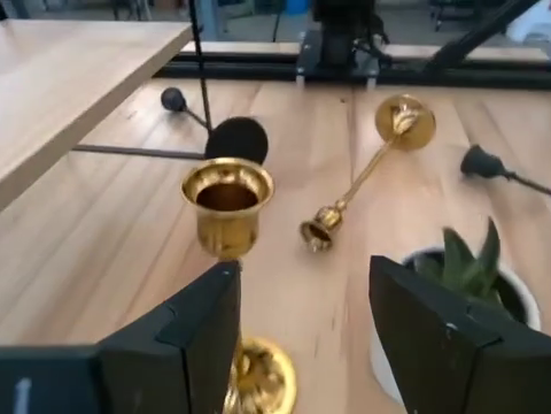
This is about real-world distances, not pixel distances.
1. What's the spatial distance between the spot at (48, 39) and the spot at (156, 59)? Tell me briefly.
Best guess: 4.4 in.
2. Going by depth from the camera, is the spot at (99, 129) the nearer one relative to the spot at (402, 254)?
no
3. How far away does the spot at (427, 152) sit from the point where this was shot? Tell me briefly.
Around 16.9 in.
